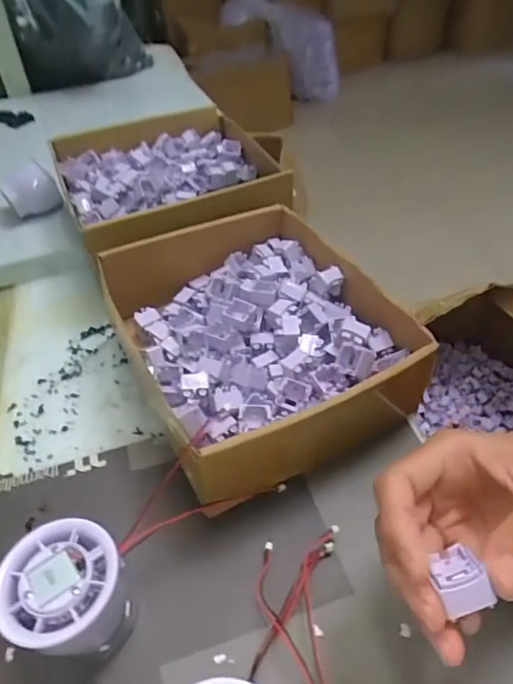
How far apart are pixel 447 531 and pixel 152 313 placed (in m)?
0.269

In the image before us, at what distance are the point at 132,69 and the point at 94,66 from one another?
9.4cm

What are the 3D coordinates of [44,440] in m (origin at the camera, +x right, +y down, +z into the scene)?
(-0.155, 0.072, 0.363)

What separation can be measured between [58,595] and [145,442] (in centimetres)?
13.5

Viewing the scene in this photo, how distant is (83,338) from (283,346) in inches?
7.34

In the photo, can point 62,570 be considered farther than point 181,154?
No

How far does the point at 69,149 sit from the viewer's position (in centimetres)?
54.5

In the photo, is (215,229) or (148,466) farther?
(215,229)

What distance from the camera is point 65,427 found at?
37.2 centimetres

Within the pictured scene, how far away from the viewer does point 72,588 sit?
232 mm

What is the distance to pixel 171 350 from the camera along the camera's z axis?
0.378m

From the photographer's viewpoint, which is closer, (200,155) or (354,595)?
(354,595)

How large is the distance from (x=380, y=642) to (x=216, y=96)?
2654mm

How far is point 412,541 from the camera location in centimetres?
19.1

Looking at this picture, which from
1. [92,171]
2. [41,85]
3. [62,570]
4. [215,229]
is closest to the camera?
[62,570]

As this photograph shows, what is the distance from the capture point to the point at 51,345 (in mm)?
438

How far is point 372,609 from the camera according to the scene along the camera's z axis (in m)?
0.270

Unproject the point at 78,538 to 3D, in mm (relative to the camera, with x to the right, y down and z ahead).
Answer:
(-91, 101, 256)

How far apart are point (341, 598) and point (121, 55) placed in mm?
993

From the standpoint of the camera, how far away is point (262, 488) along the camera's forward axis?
1.023 feet

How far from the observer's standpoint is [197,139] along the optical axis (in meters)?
0.563

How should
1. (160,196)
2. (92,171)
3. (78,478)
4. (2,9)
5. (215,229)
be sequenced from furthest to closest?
(2,9)
(92,171)
(160,196)
(215,229)
(78,478)

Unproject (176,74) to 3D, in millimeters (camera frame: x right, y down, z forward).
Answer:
(-153, -509, 945)
